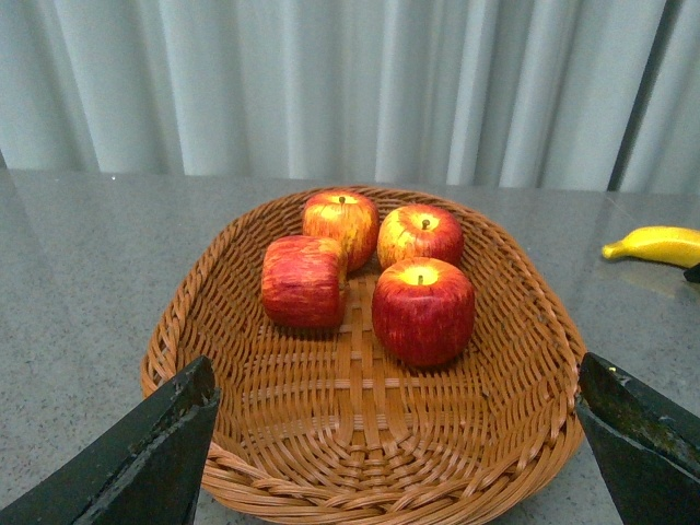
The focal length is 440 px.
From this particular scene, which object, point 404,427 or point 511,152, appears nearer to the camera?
point 404,427

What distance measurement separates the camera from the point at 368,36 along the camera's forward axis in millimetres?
593

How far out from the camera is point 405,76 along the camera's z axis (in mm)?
600

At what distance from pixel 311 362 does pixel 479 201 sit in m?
0.408

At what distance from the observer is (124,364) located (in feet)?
1.024

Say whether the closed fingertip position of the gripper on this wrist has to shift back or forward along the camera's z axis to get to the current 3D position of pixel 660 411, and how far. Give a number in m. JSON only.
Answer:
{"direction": "back", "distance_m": 0.023}

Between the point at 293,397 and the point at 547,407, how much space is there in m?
0.145

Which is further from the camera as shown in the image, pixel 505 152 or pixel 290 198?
pixel 505 152

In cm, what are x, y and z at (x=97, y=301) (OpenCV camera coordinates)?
(-22.1, 2.9, 38.1)

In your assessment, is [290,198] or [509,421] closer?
[509,421]

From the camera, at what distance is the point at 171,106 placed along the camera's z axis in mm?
658

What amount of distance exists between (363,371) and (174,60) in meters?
0.526

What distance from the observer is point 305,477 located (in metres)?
0.224

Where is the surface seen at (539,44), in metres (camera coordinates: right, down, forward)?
(0.251, -0.296, 0.570)

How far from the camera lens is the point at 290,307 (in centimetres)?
30.2

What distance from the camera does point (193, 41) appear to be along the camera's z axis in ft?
1.926

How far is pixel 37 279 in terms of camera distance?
41.3 centimetres

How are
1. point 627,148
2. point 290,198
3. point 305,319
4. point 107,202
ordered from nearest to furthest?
point 305,319 → point 290,198 → point 107,202 → point 627,148

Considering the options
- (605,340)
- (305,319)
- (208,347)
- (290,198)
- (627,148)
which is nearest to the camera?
(208,347)

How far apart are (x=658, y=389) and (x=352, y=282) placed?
240 mm

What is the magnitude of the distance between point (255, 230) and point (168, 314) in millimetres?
147

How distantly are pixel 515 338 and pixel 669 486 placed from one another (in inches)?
8.44

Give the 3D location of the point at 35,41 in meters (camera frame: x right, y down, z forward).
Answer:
(-0.453, -0.329, 0.625)

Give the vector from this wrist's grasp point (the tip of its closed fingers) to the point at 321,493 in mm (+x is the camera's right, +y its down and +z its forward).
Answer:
(-19, 62, 58)

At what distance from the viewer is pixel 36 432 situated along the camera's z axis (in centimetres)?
26.0

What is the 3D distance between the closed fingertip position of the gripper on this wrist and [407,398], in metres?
0.184

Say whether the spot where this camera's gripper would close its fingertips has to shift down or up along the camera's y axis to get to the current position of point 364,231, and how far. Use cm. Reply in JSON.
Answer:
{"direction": "up", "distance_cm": 5.3}
